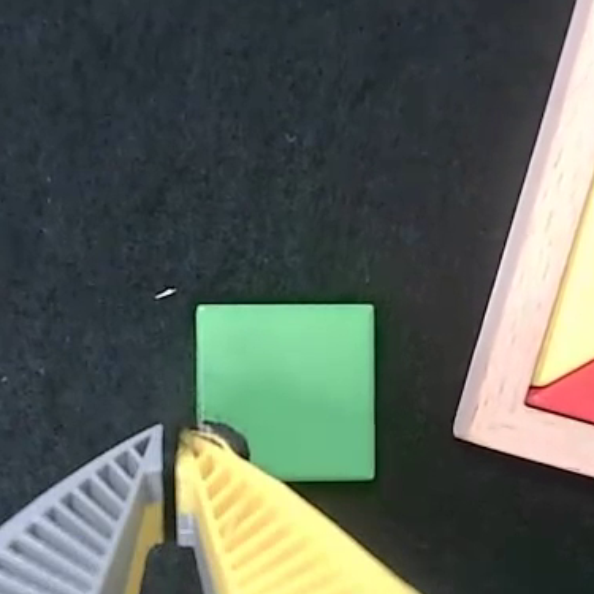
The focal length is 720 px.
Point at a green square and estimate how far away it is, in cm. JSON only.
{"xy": [287, 387], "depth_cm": 14.1}
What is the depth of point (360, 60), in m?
0.15
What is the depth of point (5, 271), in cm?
15.1
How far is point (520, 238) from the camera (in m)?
0.15
